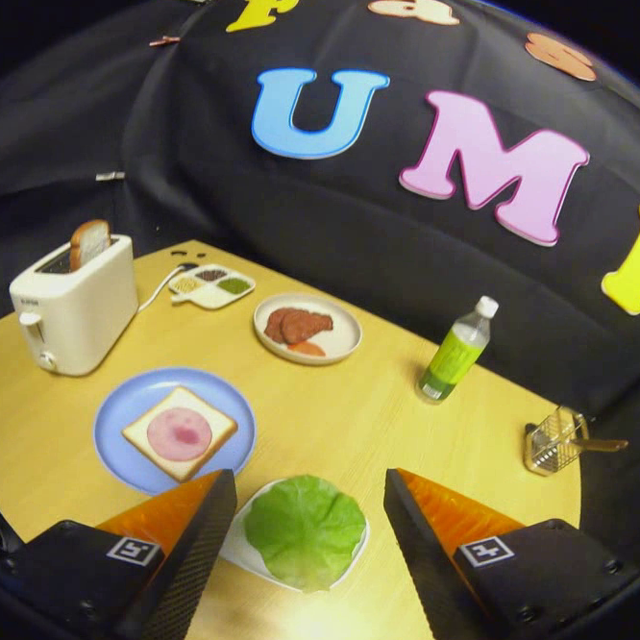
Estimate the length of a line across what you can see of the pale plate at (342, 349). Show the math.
True span ≈ 20.0 cm
Edge pixels: (253, 321), (362, 338)
Apparent span = sqrt((362 - 253)^2 + (338 - 321)^2) = 110 px
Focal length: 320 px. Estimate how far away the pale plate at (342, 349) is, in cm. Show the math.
Depth = focal length * true span / apparent span = 320 * 20.0 / 110 = 58.2 cm
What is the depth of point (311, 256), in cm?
74.3
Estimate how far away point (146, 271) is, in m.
0.646
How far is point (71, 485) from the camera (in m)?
0.243
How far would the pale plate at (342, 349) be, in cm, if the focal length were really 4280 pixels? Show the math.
Depth = focal length * true span / apparent span = 4280 * 20.0 / 110 = 778.2 cm
